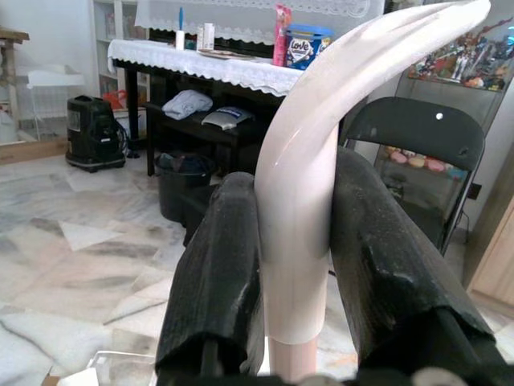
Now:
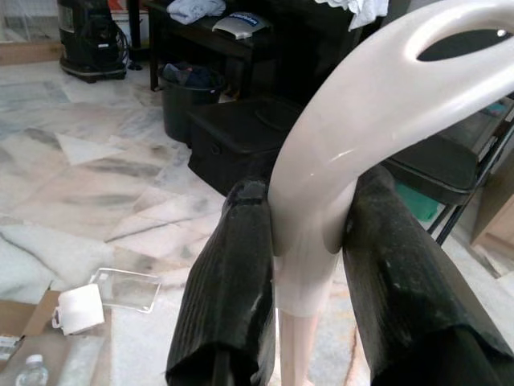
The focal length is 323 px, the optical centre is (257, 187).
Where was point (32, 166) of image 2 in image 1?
[36, 254]
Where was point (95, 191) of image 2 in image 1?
[94, 274]
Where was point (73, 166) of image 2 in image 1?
[74, 252]
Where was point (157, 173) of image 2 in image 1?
[153, 253]
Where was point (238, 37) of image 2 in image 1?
[224, 128]
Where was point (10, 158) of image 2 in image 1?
[15, 248]
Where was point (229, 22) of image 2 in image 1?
[216, 116]
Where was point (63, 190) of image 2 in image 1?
[64, 276]
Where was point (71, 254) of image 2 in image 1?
[70, 339]
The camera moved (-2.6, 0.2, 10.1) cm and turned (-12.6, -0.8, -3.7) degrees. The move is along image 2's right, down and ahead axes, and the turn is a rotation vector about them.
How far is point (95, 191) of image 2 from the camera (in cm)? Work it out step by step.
In image 1: (94, 274)
Lens distortion: small
Corrected for the turn = (94, 274) rotated by (12.6, 0.8, 3.7) degrees = (102, 191)
Disparity in x = 102 − 95 = 7 px, too small to triangulate
Depth ≈ 109.3 cm
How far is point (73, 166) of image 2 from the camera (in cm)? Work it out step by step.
In image 1: (74, 252)
Lens distortion: small
Corrected for the turn = (74, 252) rotated by (12.6, 0.8, 3.7) degrees = (81, 168)
Disparity in x = 81 − 73 = 8 px, too small to triangulate
Depth ≈ 117.5 cm
